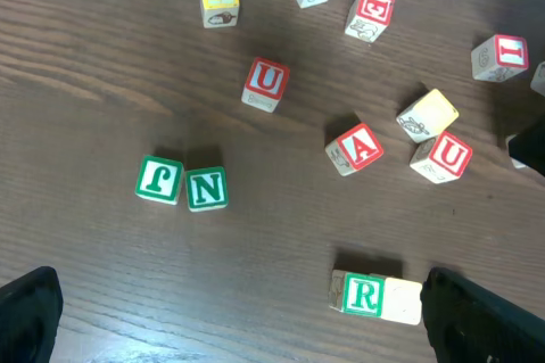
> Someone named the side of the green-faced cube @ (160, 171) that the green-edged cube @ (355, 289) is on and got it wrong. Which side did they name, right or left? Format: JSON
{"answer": "left"}
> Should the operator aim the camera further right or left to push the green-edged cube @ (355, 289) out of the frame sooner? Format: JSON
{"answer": "left"}
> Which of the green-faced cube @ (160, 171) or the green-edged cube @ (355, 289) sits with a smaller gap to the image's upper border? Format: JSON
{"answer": "the green-faced cube"}
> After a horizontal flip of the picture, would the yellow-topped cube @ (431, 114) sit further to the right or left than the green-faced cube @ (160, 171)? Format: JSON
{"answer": "left"}
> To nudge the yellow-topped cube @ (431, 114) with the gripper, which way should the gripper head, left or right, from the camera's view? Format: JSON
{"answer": "right"}
